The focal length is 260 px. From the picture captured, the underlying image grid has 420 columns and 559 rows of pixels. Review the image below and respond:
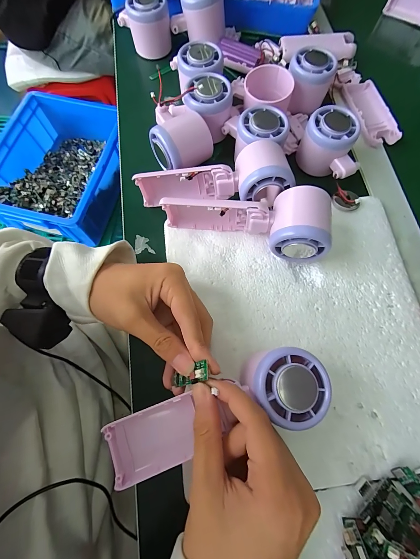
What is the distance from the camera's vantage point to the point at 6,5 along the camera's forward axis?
0.608 metres

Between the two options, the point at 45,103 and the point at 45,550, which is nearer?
the point at 45,550

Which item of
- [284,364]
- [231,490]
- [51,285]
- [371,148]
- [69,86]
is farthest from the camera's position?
[69,86]

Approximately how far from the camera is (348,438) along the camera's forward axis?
0.740 ft

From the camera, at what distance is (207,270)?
0.896 feet

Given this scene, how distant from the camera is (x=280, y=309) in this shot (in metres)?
0.261

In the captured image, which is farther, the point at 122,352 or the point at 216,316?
the point at 122,352

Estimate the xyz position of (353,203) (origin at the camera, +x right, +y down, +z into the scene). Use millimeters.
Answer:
(160, -85, 290)

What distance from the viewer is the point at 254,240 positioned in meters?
0.285

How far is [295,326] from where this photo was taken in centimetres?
25.6

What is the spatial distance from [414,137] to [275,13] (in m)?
0.488

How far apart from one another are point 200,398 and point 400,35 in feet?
2.111

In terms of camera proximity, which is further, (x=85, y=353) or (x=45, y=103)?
(x=45, y=103)

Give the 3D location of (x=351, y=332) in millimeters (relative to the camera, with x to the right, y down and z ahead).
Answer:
(138, 52, 254)

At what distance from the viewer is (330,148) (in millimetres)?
284

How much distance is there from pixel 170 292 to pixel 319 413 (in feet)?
0.461

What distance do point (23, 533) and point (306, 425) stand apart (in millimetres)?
277

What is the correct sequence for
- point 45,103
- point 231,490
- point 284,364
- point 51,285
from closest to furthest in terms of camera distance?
point 231,490 < point 284,364 < point 51,285 < point 45,103

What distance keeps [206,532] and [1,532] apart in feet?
0.721

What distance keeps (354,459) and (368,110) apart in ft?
1.358

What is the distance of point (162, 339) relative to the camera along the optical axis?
0.204 m

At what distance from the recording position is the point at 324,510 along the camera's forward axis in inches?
8.35

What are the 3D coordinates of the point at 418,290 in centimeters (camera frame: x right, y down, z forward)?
(22.4, 1.2, 28.0)
